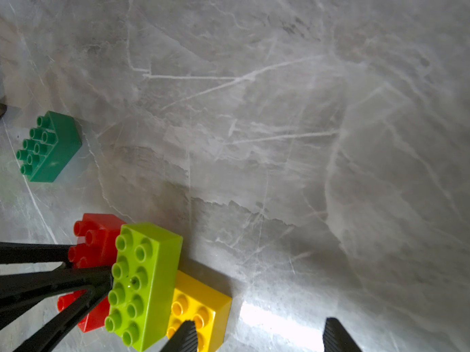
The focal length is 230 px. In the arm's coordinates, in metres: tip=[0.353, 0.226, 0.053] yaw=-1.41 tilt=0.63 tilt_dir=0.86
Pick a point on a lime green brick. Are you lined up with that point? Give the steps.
Lime green brick: at (145, 268)
Going straight down, the gripper lands at: (287, 296)
Error right in the picture ~ -0.071 m
Error up in the picture ~ 0.016 m
Picture right, in the arm's axes = (cos(yaw), sin(yaw)) = (cos(-1.41), sin(-1.41)) = (0.160, -0.987)
Picture up, in the arm's axes = (-sin(yaw), cos(yaw)) = (0.987, 0.160)
Move = error right * picture right + error up * picture up = -0.071 * (0.160, -0.987) + 0.016 * (0.987, 0.160) = (0.004, 0.073) m
Goal = tip + move = (0.353, 0.226) + (0.004, 0.073) = (0.357, 0.299) m
Distance to move = sqrt(0.004**2 + 0.073**2) = 0.073 m
Lined up (within 0.02 m)? 0.073 >= 0.02, so no
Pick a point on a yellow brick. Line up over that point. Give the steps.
Yellow brick: at (199, 305)
Going straight down, the gripper lands at: (287, 296)
Error right in the picture ~ -0.048 m
Error up in the picture ~ -0.006 m
Picture right, in the arm's axes = (cos(yaw), sin(yaw)) = (cos(-1.41), sin(-1.41)) = (0.160, -0.987)
Picture up, in the arm's axes = (-sin(yaw), cos(yaw)) = (0.987, 0.160)
Move = error right * picture right + error up * picture up = -0.048 * (0.160, -0.987) + (-0.006) * (0.987, 0.160) = (-0.014, 0.046) m
Goal = tip + move = (0.353, 0.226) + (-0.014, 0.046) = (0.339, 0.272) m
Distance to move = sqrt((-0.014)**2 + 0.046**2) = 0.048 m
Lined up before the move (within 0.02 m)? 0.048 >= 0.02, so no
